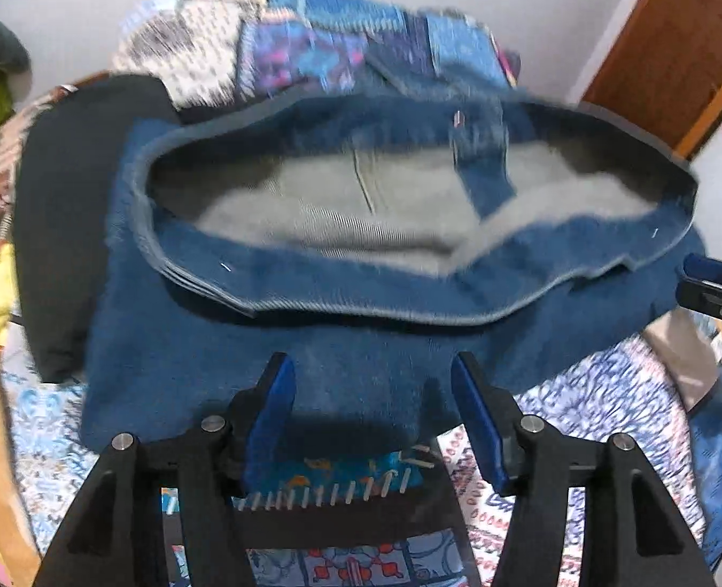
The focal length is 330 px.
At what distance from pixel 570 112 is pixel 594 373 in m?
0.193

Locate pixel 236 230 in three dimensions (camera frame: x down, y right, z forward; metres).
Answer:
(-0.030, -0.061, 0.149)

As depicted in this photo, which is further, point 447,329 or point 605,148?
point 605,148

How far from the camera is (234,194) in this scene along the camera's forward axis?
0.509 feet

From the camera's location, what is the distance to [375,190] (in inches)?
6.93

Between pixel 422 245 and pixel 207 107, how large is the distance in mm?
263

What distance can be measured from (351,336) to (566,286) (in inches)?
4.56

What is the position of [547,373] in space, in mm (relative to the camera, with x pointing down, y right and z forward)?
(43, 96, 146)

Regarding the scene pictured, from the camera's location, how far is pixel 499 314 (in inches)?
5.58

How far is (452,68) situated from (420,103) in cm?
11.5

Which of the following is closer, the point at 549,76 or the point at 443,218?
the point at 443,218

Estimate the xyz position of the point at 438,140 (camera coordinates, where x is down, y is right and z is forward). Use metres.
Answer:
(-0.098, 0.050, 0.191)

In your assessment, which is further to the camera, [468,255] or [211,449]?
[468,255]

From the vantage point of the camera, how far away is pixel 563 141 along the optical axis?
20.8 centimetres

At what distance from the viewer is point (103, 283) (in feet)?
0.427

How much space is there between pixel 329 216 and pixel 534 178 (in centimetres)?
15.7

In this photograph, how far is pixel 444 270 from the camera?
0.165 metres

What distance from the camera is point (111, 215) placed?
0.472ft

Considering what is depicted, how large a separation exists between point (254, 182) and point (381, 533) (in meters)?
0.188

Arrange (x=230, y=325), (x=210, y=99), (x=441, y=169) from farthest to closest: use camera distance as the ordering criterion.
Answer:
(x=210, y=99) → (x=441, y=169) → (x=230, y=325)

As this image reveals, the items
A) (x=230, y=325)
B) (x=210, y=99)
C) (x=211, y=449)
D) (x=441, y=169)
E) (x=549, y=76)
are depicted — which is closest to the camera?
(x=211, y=449)

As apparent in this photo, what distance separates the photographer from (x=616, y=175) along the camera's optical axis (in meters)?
0.201

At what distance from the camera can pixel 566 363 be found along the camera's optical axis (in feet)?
0.485
